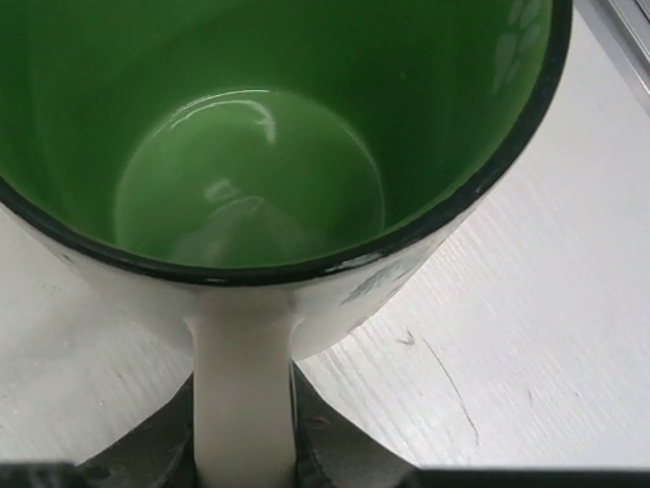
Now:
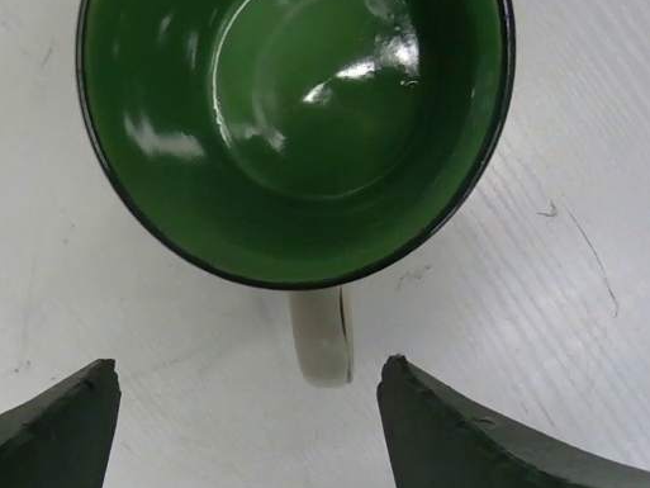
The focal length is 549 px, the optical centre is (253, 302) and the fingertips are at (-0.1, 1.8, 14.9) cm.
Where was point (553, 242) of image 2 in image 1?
[412, 370]
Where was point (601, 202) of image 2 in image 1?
[451, 331]
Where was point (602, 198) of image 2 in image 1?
[452, 327]
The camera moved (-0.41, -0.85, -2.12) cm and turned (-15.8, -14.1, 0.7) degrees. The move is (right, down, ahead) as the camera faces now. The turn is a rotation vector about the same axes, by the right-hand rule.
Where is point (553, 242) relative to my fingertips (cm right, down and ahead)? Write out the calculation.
Match in image 1: (412, 370)
Lens distortion: small
Corrected for the turn = (412, 370) rotated by (15.8, 14.1, -0.7) degrees = (575, 213)
Disparity in y = 213 - 242 = -29 px
Pixels from centre = 213 - 302 = -89 px
Depth = (focal length * move down - pixels from centre * move ahead) / disparity = (549 * (-0.85) - (-89) * (-2.12)) / (-29) = (-466.65 - 188.68) / (-29) = -655.33 / (-29) = 22.6 cm
Right of the camera ≈ 12.5 cm
Down from the camera ≈ -2.5 cm
From the fingertips = (right, down, depth) - fingertips = (12.5, -2.5, 22.6) - (-0.1, 1.8, 14.9) = (12.6, -4.3, 7.7) cm
Would the fingertips close on that exact spot? no
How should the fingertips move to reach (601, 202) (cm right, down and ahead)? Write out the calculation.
Match in image 1: (451, 331)
Lens distortion: small
Corrected for the turn = (451, 331) rotated by (15.8, 14.1, -0.7) degrees = (631, 166)
Disparity in y = 166 - 202 = -36 px
Pixels from centre = 166 - 302 = -136 px
Depth = (focal length * move down - pixels from centre * move ahead) / disparity = (549 * (-0.85) - (-136) * (-2.12)) / (-36) = (-466.65 - 288.32) / (-36) = -754.97 / (-36) = 21.0 cm
Right of the camera ≈ 13.5 cm
Down from the camera ≈ -3.9 cm
From the fingertips = (right, down, depth) - fingertips = (13.5, -3.9, 21.0) - (-0.1, 1.8, 14.9) = (13.6, -5.7, 6.1) cm
Would the fingertips close on that exact spot? no
